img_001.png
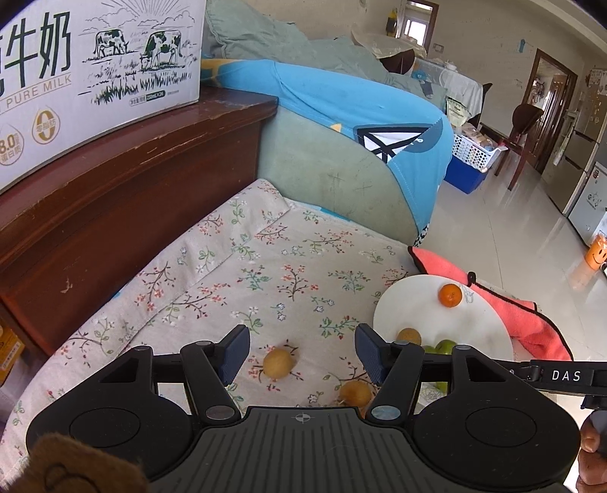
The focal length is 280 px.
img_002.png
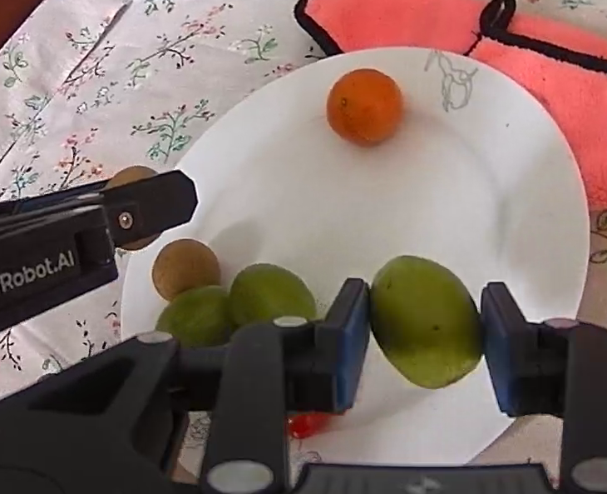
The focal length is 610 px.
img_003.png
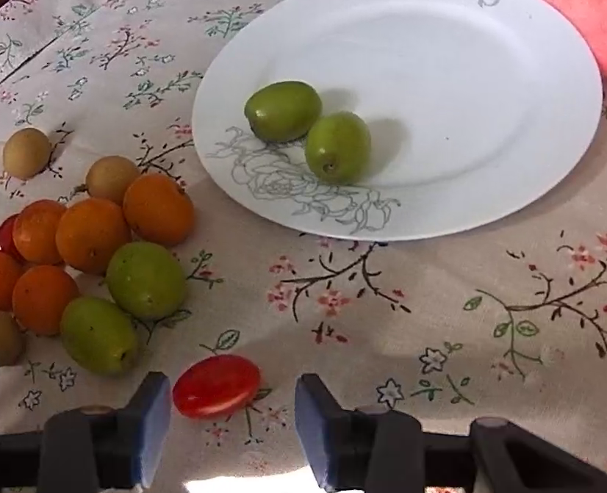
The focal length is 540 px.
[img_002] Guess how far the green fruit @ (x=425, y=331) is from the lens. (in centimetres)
13

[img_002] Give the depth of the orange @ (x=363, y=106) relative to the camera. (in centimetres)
25

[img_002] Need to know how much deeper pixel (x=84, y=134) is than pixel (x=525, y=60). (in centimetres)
16

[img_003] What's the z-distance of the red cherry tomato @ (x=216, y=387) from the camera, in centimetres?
18

